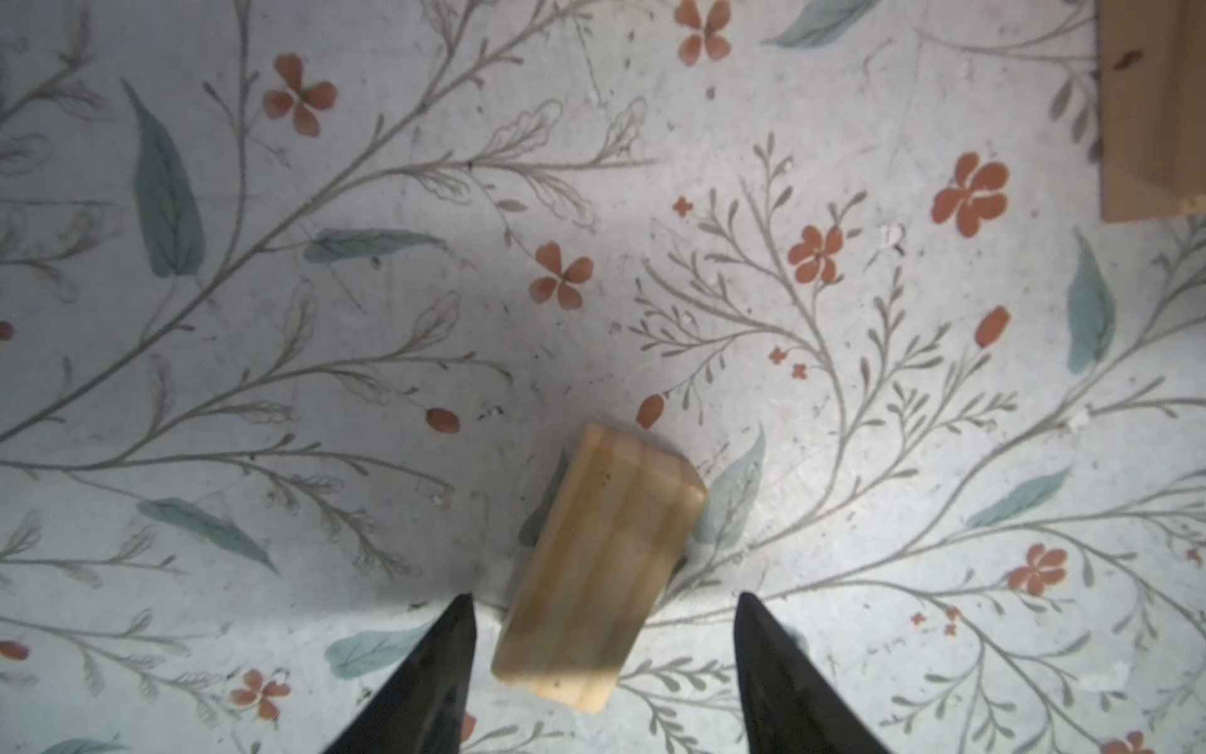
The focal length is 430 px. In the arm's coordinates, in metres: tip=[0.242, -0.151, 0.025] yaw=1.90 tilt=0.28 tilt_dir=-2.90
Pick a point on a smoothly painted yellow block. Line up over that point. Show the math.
Smoothly painted yellow block: pixel (630, 501)
Where the gripper would land: (600, 613)
Error right in the image ~ 0.006 m
Error up in the image ~ 0.026 m
Image right, in the arm's axes = (cos(yaw), sin(yaw)) = (cos(1.90), sin(1.90)) = (-0.323, 0.946)
Image up, in the arm's axes = (-sin(yaw), cos(yaw)) = (-0.946, -0.323)
Move = error right * image right + error up * image up = 0.006 * (-0.323, 0.946) + 0.026 * (-0.946, -0.323) = (-0.027, -0.003) m
New position = tip + move = (0.242, -0.151) + (-0.027, -0.003) = (0.215, -0.154) m
Length of the move = sqrt((-0.027)**2 + (-0.003)**2) = 0.027 m
Lined up already (within 0.02 m)? 0.027 >= 0.02, so no
